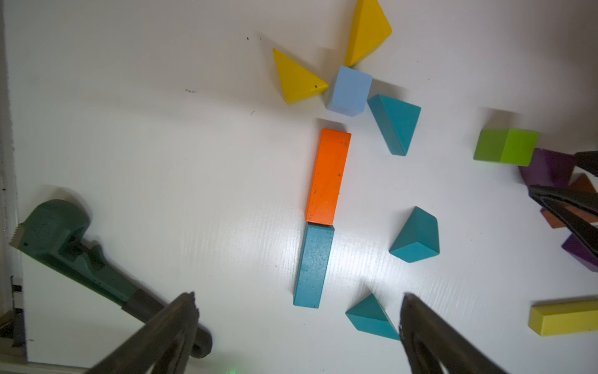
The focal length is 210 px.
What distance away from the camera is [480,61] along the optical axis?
0.205 metres

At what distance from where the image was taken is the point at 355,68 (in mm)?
204

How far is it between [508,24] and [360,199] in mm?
209

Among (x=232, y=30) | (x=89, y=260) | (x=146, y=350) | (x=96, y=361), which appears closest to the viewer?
(x=146, y=350)

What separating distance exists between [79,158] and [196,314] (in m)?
0.222

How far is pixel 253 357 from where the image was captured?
25.9 centimetres

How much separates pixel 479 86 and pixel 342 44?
5.70 inches

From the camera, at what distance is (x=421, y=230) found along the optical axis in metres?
0.216

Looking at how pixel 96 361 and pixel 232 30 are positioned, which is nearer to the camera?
pixel 232 30

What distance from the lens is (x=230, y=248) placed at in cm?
23.2

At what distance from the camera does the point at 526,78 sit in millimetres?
209

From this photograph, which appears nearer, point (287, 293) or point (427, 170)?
point (427, 170)

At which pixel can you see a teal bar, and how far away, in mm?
(313, 265), 224 mm

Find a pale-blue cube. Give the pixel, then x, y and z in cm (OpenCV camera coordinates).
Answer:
(350, 90), at (4.5, -7.7, 17.9)

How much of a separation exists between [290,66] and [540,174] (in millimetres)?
265

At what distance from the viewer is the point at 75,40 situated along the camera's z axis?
0.191 m

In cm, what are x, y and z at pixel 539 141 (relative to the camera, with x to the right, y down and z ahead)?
(25.8, -4.5, 22.2)

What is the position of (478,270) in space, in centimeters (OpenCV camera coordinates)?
(21.5, 9.4, 24.8)

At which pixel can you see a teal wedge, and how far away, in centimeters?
(395,122), 18.6 centimeters

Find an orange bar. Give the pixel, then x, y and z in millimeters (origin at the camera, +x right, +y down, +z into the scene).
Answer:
(328,177), at (31, -8, 208)

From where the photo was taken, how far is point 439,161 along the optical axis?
22.3 centimetres
